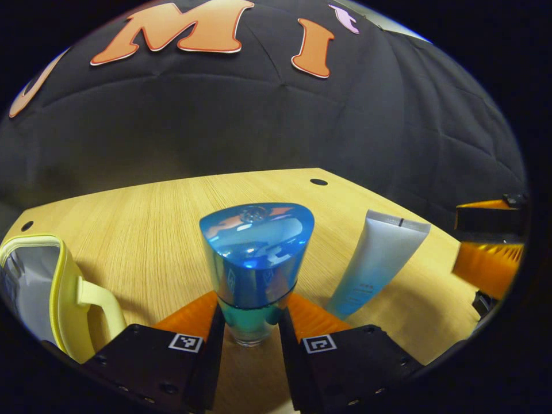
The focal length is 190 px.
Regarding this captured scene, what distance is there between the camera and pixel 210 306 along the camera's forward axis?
10.2 centimetres

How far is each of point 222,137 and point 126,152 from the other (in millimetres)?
261

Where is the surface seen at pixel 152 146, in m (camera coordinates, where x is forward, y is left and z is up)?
(0.363, 0.303, 0.176)

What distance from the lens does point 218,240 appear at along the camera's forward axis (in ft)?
0.219

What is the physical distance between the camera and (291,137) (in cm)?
55.1

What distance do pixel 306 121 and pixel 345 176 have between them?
14.50 inches

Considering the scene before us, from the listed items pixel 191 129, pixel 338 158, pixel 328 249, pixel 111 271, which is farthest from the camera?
pixel 338 158

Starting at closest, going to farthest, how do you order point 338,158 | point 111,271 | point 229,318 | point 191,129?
point 229,318 → point 111,271 → point 191,129 → point 338,158

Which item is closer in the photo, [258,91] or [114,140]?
[114,140]

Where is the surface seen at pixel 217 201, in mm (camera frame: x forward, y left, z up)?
(379, 126, 14)

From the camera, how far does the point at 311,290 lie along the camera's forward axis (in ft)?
0.649

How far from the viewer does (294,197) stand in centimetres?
43.3

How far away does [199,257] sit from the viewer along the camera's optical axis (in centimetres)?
22.3

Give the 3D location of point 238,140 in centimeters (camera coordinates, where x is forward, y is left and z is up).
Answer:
(47.3, 9.9, 21.2)

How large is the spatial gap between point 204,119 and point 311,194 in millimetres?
352

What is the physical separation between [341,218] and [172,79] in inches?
21.06

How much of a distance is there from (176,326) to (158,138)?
46.0 cm

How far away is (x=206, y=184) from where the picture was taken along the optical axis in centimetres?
45.5

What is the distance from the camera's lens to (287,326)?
8.5 cm

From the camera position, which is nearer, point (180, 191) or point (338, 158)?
point (180, 191)

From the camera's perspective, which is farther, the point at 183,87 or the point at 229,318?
the point at 183,87

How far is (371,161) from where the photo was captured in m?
0.803

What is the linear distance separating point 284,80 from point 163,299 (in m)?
0.616
